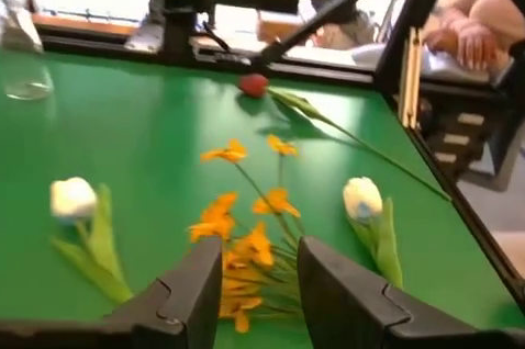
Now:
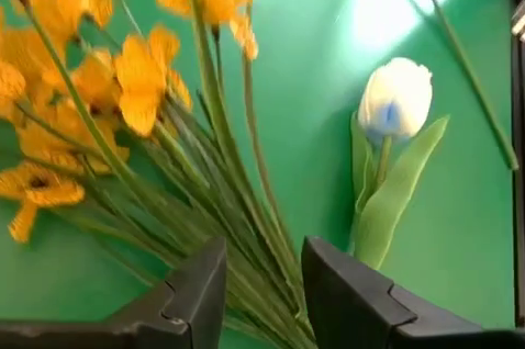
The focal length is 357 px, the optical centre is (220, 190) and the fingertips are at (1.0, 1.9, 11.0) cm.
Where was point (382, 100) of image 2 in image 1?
[355, 202]
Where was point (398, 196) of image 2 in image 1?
[390, 245]
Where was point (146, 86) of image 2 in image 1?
[261, 249]
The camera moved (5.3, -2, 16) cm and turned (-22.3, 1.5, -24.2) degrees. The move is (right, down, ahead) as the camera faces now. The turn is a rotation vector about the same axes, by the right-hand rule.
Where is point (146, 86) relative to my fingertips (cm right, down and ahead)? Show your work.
In image 1: (261, 249)
Lens distortion: small
Without the rotation = (261, 249) rotated by (22.3, -1.5, 24.2) degrees = (253, 122)
Disparity in x = 253 - 146 = 107 px
Pixels from centre = 253 - 220 = 33 px
Depth = (focal length * move right - pixels from centre * move ahead) / disparity = (357 * 5.3 - 33 * 16) / 107 = (1892.1 - 528) / 107 = 1364.1 / 107 = 12.7 cm
Right of the camera = (x - centre x) * depth / focal length = (146 - 220) * 12.7 / 357 = -2.6 cm
Down from the camera = (y - centre y) * depth / focal length = (86 - 190) * 12.7 / 357 = -3.7 cm
From the fingertips = (right, down, depth) - fingertips = (-2.6, -3.7, 12.7) - (1.0, 1.9, 11.0) = (-3.6, -5.6, 1.7) cm
Would the fingertips close on that exact spot? no
